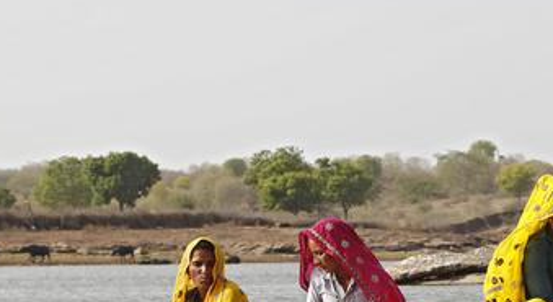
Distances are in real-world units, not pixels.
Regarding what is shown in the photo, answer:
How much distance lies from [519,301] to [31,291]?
28.7 metres

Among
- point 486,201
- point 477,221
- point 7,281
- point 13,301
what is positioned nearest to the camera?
point 13,301

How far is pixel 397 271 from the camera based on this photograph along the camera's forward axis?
37.1 m

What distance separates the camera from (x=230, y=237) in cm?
5673

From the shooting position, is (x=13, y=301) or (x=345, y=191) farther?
(x=345, y=191)

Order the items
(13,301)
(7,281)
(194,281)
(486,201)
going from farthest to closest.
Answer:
1. (486,201)
2. (7,281)
3. (13,301)
4. (194,281)

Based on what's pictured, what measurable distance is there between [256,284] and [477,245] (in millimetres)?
18545

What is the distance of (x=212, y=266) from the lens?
31.3ft

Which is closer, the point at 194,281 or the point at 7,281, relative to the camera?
the point at 194,281

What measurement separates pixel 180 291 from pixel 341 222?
1.06m

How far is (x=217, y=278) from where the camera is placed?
9.60 m

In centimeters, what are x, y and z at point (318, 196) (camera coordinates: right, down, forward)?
(188, 202, 7080)

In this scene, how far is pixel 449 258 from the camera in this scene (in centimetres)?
3662

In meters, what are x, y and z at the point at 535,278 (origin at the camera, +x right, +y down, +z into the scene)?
(1.55, 0.76, 9.46)

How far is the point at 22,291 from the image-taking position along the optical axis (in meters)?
37.5

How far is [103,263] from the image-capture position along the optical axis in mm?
55239

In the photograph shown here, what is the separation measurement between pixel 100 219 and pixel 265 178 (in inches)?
555

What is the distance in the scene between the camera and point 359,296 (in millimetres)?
9724

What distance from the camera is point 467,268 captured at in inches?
1433

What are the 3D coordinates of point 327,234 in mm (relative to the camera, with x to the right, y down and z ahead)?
(305, 503, 9649)

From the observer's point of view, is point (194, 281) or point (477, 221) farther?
point (477, 221)

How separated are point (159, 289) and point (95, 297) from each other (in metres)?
3.86

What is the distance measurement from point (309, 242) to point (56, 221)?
172 feet
